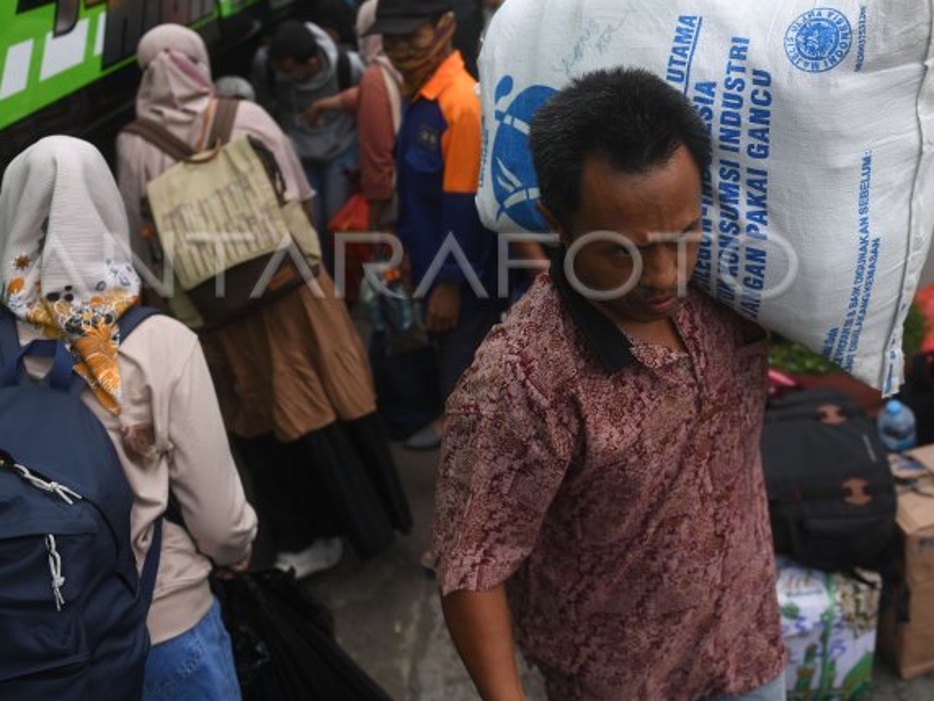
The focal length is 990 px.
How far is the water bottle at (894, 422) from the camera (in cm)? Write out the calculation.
Edges: (896, 399), (896, 451)
Real size ≈ 17.5 cm
Apparent size = 451 - 399 = 52 px
Depth = focal length × real size / apparent size = 990 × 17.5 / 52 = 333.2 cm
